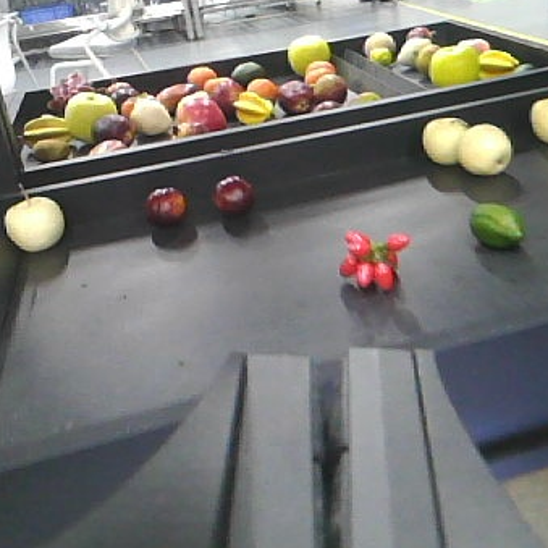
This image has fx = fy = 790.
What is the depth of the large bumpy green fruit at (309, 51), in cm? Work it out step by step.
True span ~ 10.2 cm
Edge pixels: (290, 62), (325, 42)
Apparent span = sqrt((325 - 290)**2 + (62 - 42)**2) = 40 px
Distance = focal length * true span / apparent span = 790 * 10.2 / 40 = 201.4 cm
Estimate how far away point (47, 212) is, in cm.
117.6
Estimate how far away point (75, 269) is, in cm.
110.5
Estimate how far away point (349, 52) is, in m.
2.05
